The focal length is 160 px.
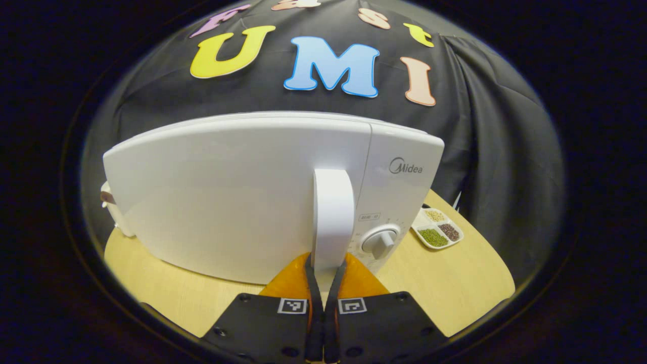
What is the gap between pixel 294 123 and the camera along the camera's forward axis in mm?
89

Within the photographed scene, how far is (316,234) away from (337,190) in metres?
0.033

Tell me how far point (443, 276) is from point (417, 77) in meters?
0.828

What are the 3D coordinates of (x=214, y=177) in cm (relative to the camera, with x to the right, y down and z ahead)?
(-7.9, -0.7, 9.6)

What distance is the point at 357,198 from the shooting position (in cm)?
12.1

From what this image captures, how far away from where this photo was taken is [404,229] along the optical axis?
15.4 centimetres

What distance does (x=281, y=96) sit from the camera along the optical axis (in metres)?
0.476

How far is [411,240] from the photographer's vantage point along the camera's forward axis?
32.1 cm

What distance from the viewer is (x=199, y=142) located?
81mm

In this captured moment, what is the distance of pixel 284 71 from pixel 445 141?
807mm

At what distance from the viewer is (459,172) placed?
0.669 m

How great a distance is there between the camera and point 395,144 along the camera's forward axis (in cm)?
10.2

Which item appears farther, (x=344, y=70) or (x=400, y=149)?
(x=344, y=70)

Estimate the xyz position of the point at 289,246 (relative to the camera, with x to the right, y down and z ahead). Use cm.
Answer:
(-3.2, 6.5, 14.0)

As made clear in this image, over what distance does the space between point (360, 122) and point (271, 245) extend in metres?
0.139

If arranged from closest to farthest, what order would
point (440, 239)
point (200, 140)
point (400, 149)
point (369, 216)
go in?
point (200, 140)
point (400, 149)
point (369, 216)
point (440, 239)

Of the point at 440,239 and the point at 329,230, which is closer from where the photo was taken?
the point at 329,230

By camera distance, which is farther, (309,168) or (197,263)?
(197,263)

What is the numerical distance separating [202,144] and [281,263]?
14.9 cm

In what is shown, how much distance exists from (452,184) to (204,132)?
1027 mm

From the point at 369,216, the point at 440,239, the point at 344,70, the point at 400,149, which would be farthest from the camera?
the point at 344,70

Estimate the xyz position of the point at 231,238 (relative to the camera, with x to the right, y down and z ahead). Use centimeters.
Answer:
(-8.8, 5.7, 12.8)

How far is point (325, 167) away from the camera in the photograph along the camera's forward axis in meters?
0.104
